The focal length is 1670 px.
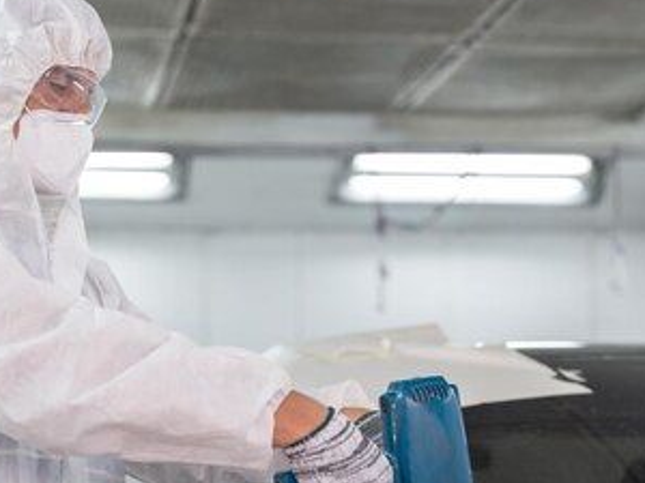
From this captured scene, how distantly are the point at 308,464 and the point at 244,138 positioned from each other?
528 centimetres

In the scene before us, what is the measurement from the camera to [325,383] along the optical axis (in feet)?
9.14

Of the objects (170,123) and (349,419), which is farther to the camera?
(170,123)

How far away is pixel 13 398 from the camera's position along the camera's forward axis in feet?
6.36

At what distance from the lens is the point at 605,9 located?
19.0ft

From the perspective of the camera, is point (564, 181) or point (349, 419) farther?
point (564, 181)

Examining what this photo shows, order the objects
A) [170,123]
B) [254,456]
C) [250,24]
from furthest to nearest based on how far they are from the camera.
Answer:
1. [170,123]
2. [250,24]
3. [254,456]

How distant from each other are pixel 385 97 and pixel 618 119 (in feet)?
3.86

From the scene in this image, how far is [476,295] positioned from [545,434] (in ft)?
17.5

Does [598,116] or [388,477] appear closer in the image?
[388,477]

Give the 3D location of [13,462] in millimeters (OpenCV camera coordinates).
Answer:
(-398, 286, 2137)

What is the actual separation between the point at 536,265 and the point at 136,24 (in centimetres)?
274

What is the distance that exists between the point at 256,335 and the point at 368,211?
0.76m

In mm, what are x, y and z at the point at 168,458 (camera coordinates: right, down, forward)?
(-185, 261, 1995)

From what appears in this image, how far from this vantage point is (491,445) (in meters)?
2.43

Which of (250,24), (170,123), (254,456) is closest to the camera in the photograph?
(254,456)

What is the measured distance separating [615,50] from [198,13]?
164 centimetres

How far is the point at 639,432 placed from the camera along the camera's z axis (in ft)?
8.18

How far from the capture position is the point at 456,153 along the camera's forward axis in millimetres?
7042

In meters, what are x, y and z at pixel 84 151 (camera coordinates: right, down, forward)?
(-0.33, -0.13, 2.33)

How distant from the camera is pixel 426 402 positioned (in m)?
2.03

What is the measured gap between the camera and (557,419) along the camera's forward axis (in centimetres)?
251

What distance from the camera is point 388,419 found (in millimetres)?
2055
